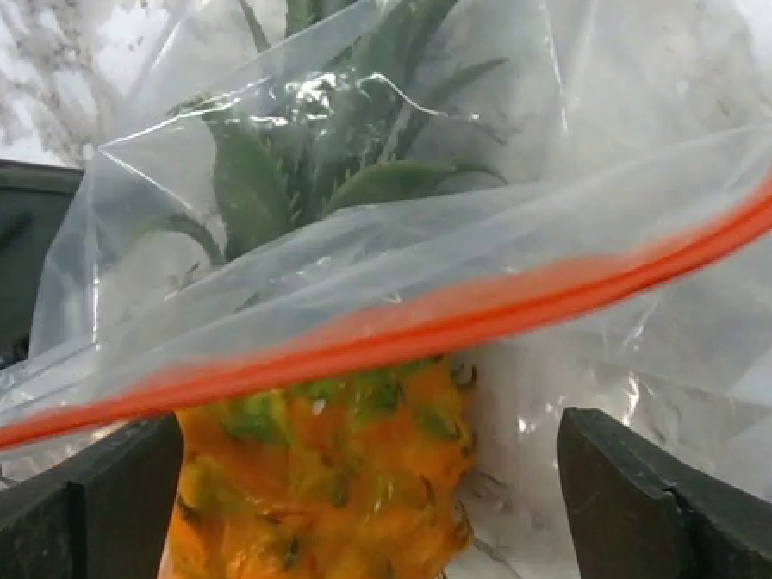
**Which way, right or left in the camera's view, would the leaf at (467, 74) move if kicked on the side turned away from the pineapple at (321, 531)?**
left

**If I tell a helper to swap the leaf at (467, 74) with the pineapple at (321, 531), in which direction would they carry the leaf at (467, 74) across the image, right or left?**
left

